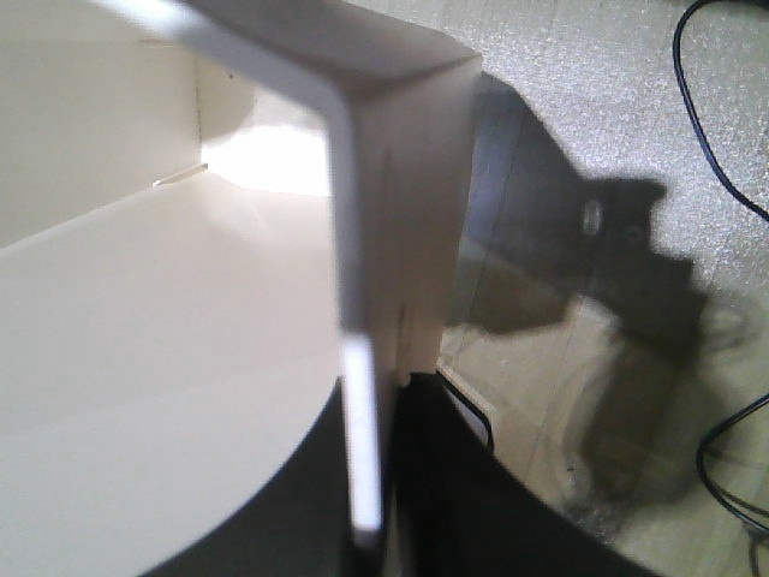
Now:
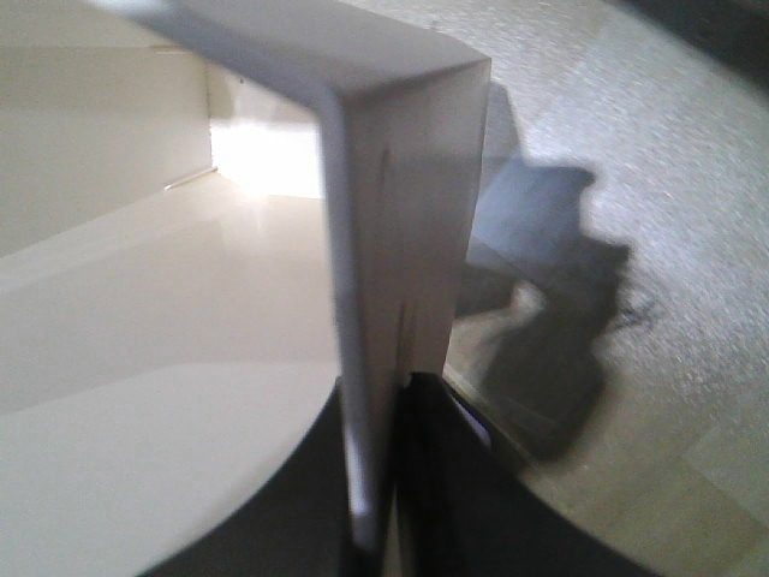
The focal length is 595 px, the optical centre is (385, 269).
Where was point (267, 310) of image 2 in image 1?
[0, 284]
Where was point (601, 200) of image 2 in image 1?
hidden
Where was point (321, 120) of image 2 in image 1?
moved
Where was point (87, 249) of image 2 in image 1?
out of view
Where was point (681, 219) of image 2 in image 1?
hidden
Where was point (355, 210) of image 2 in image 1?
moved
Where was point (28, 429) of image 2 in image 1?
out of view
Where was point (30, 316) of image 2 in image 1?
out of view
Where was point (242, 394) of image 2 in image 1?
out of view
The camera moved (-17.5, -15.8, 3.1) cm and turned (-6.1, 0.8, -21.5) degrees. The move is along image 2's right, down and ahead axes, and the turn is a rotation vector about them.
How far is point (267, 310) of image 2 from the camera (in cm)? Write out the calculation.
In image 1: (0, 284)
Lens distortion: small
With the camera's turn undone = (0, 284) rotated by (6.1, -0.8, 21.5) degrees = (16, 74)
Shift in x = 16 - 267 = -251 px
Pixels from centre = 16 - 385 = -369 px
Depth = (focal length * move right - pixels from centre * move ahead) / shift = (595 * (-17.5) - (-369) * 3.1) / (-251) = (-10412.5 - (-1143.9)) / (-251) = -9268.6 / (-251) = 36.9 cm
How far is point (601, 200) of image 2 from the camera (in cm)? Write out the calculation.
In image 1: hidden, so can't triangulate
Depth ≈ 66.2 cm
